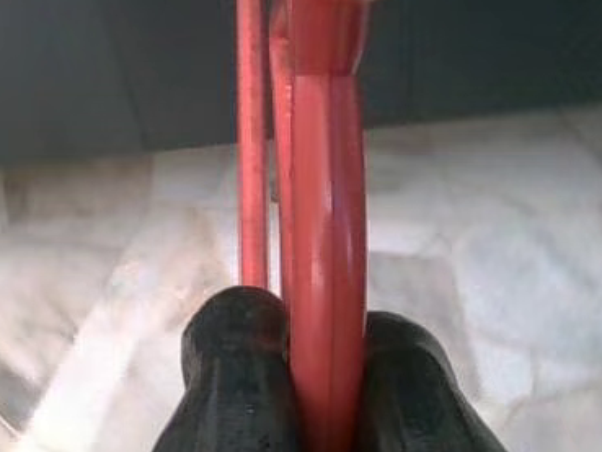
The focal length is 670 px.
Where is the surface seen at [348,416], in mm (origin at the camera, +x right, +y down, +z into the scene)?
(5, 21, 72)

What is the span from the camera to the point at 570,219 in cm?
110.6

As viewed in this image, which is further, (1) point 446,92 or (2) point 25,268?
(2) point 25,268

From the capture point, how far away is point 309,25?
6.8cm

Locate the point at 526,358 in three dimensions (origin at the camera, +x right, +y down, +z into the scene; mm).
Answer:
(309, 184, 933)

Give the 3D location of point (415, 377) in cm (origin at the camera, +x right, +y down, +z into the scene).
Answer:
(1.2, 1.6, 7.1)

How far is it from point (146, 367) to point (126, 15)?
499mm

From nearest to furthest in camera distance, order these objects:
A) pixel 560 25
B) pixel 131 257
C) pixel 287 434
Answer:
pixel 287 434
pixel 560 25
pixel 131 257

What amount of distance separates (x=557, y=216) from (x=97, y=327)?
76.7 cm

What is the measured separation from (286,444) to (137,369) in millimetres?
962

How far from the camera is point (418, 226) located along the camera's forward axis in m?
1.128

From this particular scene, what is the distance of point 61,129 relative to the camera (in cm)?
95.3

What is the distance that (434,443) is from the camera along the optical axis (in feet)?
0.208

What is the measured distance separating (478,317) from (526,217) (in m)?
0.225

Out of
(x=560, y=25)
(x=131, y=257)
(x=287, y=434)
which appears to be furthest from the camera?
(x=131, y=257)

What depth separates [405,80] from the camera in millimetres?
917

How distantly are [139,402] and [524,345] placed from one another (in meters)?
0.553

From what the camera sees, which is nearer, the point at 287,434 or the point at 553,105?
the point at 287,434

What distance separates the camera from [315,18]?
0.220 ft

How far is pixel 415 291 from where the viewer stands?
1.032 metres

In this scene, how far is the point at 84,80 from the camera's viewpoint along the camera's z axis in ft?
2.943

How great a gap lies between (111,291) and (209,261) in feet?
0.562
